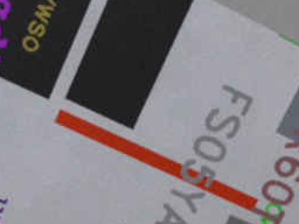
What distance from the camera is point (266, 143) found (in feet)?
0.46

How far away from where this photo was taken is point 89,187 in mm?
145

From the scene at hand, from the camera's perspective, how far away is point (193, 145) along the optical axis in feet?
0.46

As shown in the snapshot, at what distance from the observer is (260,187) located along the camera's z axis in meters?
0.14

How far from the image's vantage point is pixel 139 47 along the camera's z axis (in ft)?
0.45

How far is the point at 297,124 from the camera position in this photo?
5.42 inches
